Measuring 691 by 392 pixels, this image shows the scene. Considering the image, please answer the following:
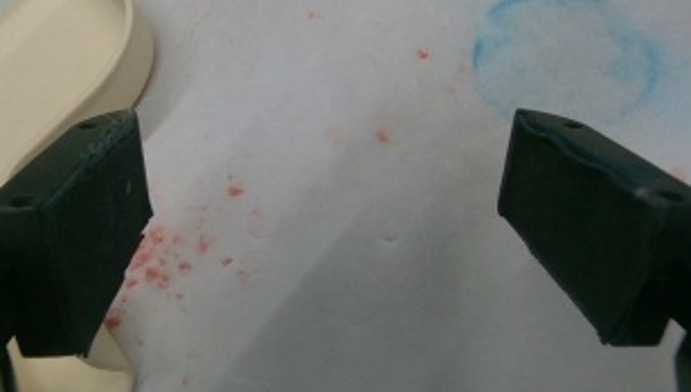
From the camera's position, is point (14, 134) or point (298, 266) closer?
point (298, 266)

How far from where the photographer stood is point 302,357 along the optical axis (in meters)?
0.122

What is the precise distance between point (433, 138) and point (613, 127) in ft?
0.143

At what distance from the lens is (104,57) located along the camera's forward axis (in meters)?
0.172

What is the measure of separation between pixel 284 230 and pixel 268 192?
13 mm

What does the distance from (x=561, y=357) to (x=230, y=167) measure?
0.098m

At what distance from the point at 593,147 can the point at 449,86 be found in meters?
0.063

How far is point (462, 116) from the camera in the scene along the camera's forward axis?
137 mm

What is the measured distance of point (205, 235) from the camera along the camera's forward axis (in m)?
0.139

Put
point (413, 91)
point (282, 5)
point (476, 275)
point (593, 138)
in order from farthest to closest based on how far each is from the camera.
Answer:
point (282, 5), point (413, 91), point (476, 275), point (593, 138)

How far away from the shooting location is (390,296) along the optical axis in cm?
12.4

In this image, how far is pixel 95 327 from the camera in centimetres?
7.9

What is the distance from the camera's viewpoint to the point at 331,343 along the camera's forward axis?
0.122 meters

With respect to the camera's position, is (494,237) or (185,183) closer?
(494,237)

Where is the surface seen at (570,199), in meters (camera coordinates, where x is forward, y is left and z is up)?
(0.084, -0.037, 0.000)

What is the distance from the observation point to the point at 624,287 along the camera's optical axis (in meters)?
0.076

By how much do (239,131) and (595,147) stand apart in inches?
3.94

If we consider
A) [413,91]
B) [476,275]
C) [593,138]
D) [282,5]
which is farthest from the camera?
[282,5]

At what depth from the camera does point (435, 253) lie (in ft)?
0.411

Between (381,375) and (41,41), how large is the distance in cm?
18.0

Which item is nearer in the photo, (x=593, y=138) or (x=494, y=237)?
(x=593, y=138)

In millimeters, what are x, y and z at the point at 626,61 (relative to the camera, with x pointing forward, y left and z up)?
(133, -73, 35)

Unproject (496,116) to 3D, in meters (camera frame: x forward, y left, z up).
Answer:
(0.135, -0.040, 0.022)
